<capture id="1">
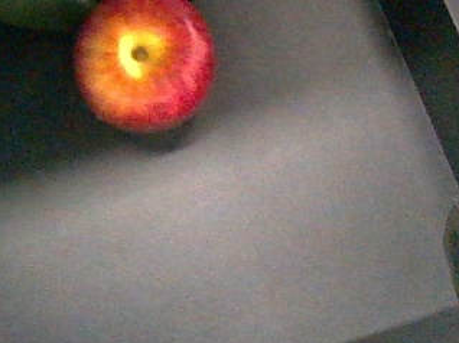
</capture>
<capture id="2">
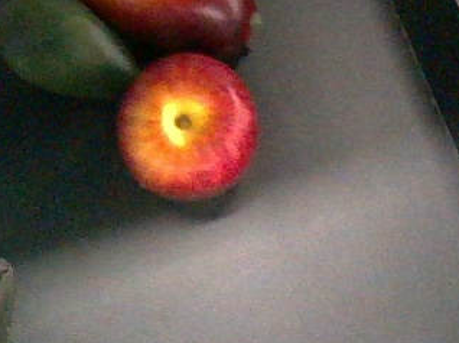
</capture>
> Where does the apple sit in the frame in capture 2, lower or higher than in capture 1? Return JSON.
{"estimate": "lower"}
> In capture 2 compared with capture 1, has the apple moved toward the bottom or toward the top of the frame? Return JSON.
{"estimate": "toward the bottom"}
